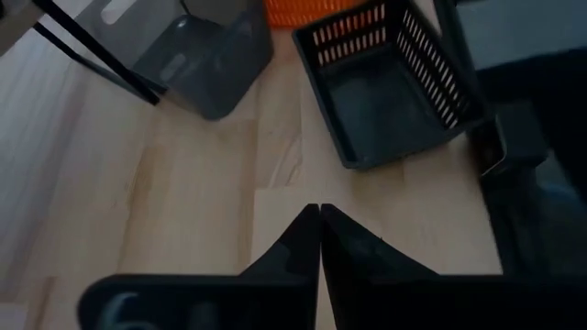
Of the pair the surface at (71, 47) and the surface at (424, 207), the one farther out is the surface at (71, 47).
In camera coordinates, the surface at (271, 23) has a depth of 0.359 m.
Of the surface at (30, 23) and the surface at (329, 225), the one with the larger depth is the surface at (30, 23).
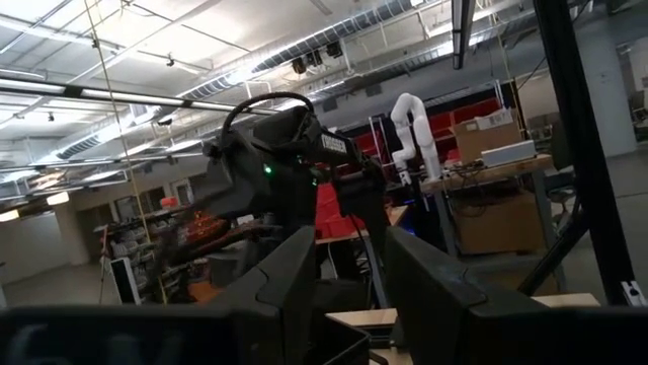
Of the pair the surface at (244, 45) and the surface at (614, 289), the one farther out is the surface at (244, 45).
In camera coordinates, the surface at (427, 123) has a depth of 2.220 m.
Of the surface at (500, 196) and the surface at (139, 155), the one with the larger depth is the surface at (139, 155).
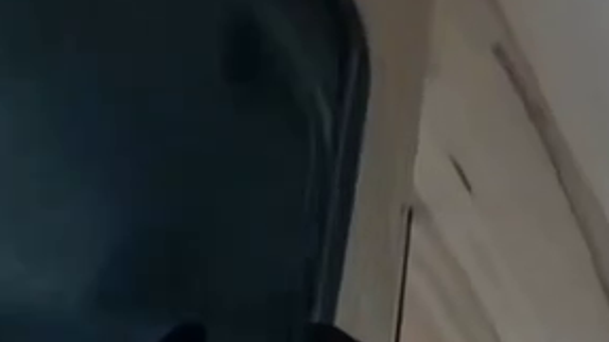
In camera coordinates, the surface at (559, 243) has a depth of 0.347 m.
